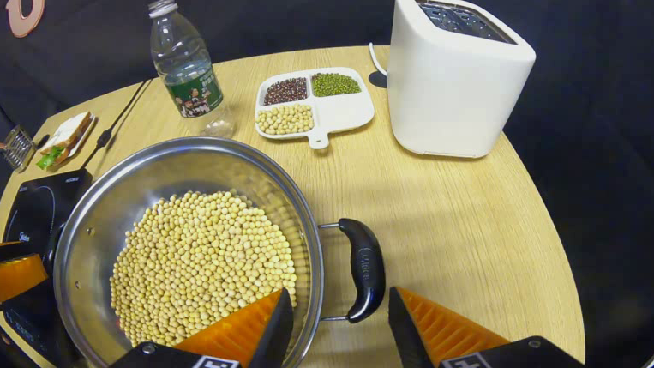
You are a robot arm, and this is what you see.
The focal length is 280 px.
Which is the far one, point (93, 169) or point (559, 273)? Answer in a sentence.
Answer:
Point (93, 169) sits farther back.
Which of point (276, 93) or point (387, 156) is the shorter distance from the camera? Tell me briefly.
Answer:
Point (387, 156), by the look of it.
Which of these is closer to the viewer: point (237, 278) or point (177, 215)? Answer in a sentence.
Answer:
Point (237, 278) sits closer.
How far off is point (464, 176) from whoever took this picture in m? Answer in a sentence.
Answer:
That's 0.26 metres.
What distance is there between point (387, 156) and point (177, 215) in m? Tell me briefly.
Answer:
Around 0.22 metres.
